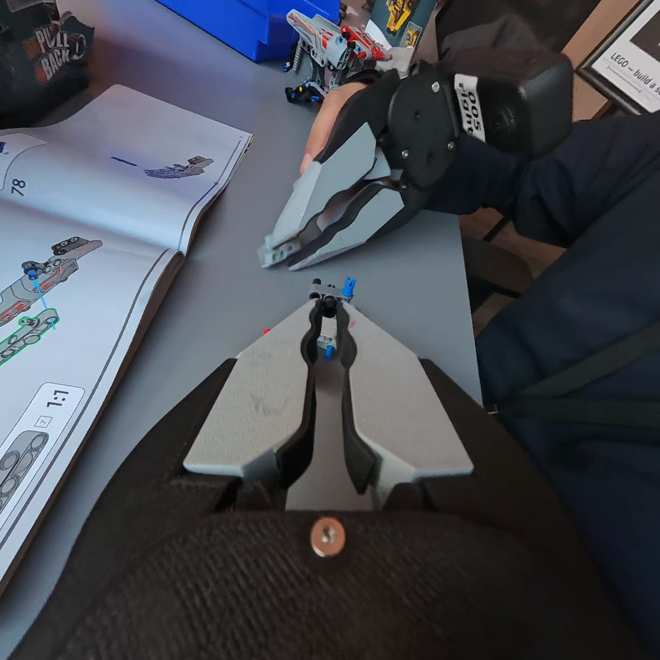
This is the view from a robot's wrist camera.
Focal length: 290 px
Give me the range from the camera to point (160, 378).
6.1 inches
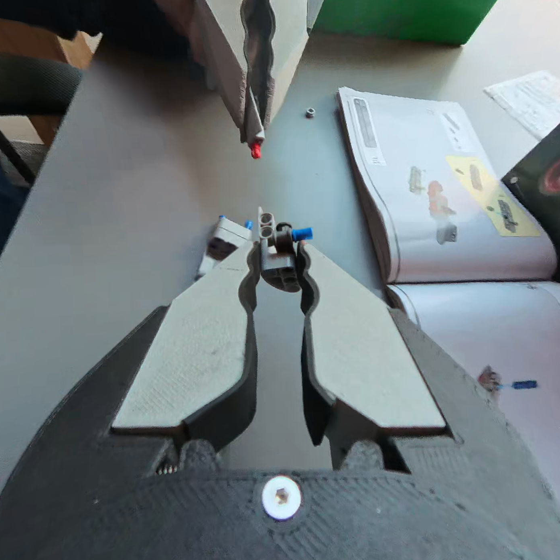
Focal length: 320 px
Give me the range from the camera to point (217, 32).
6.4 inches
